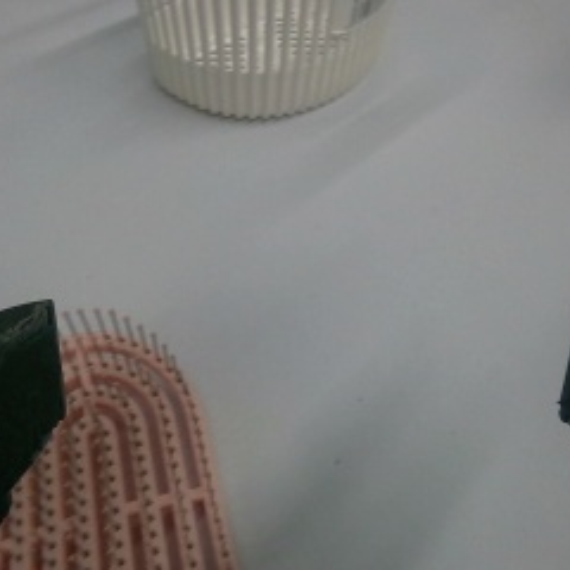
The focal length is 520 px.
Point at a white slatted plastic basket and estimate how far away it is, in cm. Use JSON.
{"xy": [252, 58], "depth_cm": 24.9}
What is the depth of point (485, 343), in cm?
21.0
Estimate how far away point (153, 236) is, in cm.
23.6
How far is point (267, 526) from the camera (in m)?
0.17
